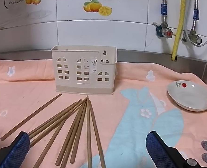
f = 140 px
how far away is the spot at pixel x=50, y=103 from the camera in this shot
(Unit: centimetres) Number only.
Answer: 39.6
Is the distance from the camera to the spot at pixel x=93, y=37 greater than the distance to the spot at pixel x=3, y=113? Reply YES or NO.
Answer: YES.
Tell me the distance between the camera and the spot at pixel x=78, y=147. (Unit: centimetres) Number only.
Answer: 27.0
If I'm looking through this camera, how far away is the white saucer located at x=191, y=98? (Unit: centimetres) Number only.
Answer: 43.7
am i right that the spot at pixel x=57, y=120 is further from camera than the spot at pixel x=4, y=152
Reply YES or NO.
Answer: YES.
